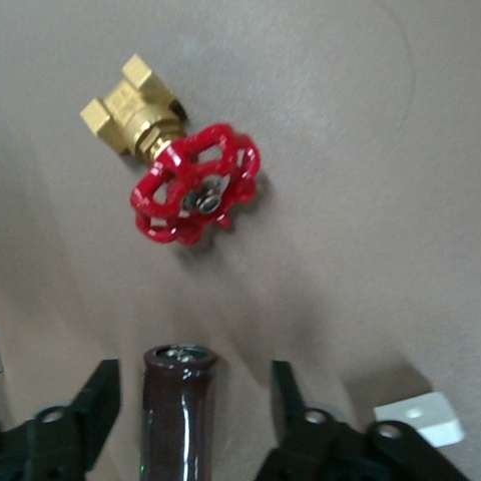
How far would my fingertips travel in a straight line to get to the electrolytic capacitor at [179, 411], in meters? 0.020 m
